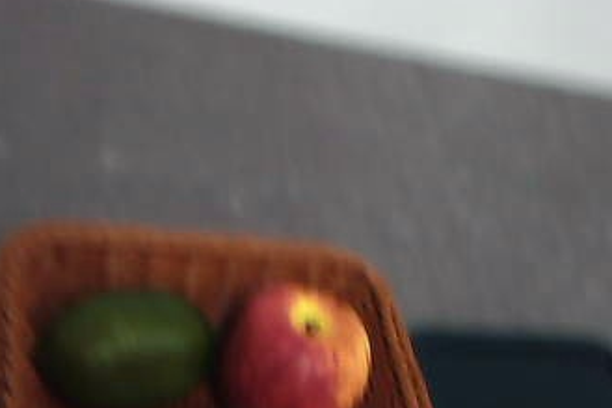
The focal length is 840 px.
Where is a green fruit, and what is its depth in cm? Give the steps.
Pixel: (125, 351)
Edges: (35, 358), (212, 344)
Apparent size = sqrt((212 - 35)**2 + (358 - 344)**2) = 178 px
Physical size ~ 7.8 cm
Depth = focal length * physical size / apparent size = 840 * 7.8 / 178 = 36.8 cm
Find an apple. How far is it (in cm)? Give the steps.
Pixel: (294, 366)
Edges: (225, 344), (363, 390)
Apparent size = sqrt((363 - 225)**2 + (390 - 344)**2) = 145 px
Physical size ~ 6.8 cm
Depth = focal length * physical size / apparent size = 840 * 6.8 / 145 = 39.4 cm
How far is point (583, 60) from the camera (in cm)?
83.1
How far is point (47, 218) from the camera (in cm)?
49.0
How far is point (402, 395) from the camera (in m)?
0.408
